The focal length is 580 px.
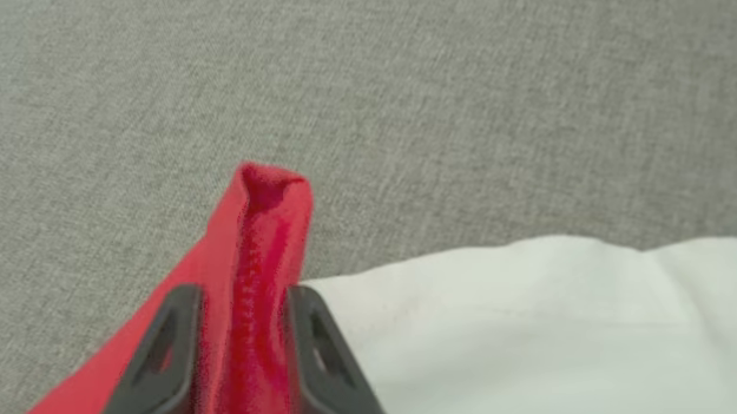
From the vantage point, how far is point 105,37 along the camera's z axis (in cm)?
20.4

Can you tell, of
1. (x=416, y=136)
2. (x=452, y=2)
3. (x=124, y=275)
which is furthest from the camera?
(x=452, y=2)

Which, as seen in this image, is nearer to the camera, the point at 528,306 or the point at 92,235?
the point at 528,306

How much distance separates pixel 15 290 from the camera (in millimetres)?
141

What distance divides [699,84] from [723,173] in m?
0.028

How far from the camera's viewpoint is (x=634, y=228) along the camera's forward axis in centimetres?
14.2

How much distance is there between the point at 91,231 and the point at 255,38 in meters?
0.084

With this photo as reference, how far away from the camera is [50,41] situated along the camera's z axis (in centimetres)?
21.0

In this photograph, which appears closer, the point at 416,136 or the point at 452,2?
the point at 416,136

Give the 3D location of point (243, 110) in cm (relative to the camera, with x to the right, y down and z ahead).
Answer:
(-3.7, -2.9, 17.2)

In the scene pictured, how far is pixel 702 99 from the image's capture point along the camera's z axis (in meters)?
0.163

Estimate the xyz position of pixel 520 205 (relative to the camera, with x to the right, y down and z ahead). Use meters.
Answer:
(0.034, 0.000, 0.146)

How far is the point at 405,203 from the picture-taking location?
0.148 meters

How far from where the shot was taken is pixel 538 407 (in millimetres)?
107

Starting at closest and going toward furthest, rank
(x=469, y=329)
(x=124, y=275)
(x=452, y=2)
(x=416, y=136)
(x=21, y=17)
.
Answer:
(x=469, y=329) → (x=124, y=275) → (x=416, y=136) → (x=452, y=2) → (x=21, y=17)

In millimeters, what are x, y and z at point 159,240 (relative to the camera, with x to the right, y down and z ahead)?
(-55, 8, 147)

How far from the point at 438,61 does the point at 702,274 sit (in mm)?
85

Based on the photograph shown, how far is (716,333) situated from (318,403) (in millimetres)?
86

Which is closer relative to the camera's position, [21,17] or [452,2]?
[452,2]

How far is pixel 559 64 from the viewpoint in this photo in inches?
6.80

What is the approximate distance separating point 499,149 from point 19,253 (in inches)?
5.24

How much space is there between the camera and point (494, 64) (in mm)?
174

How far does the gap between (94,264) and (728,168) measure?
0.503 ft
